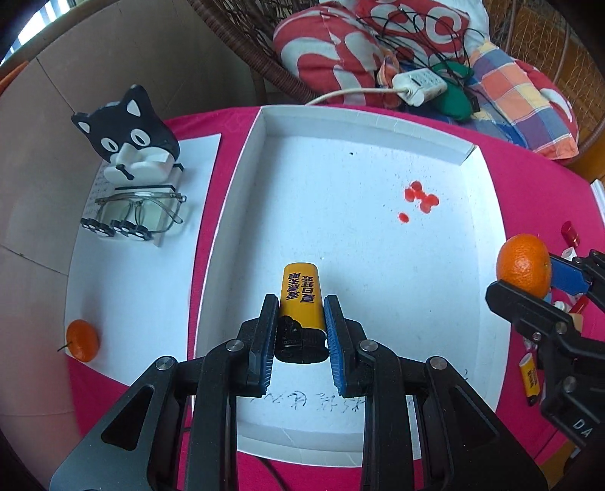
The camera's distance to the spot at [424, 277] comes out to 7.4 inches.
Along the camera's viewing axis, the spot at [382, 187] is 8.5 inches out.
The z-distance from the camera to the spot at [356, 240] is 7.8 inches.
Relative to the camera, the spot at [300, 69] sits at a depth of 9.6 inches.
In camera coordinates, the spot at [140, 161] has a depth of 7.5 inches.
